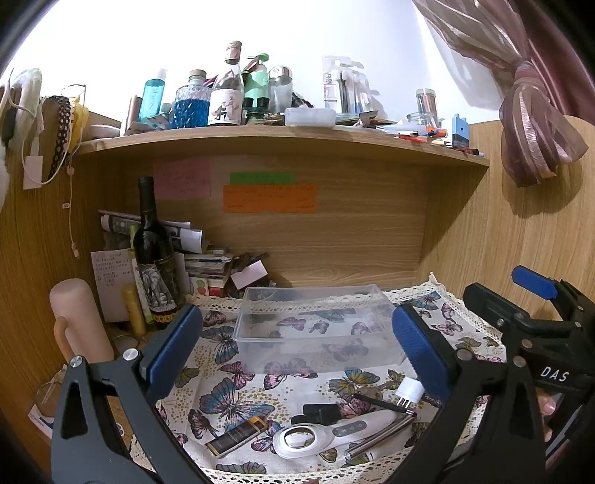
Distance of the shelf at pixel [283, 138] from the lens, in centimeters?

The camera is 27.8 cm from the shelf at pixel [283, 138].

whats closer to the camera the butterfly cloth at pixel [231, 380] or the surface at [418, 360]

The closer one is the surface at [418, 360].

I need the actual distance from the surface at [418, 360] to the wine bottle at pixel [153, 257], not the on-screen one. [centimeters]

It comes to 35.8 cm.

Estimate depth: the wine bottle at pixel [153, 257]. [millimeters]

Estimated at 304 mm.

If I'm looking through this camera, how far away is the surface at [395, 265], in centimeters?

58.4 cm.

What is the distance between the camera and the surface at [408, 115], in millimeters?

Around 400 mm.

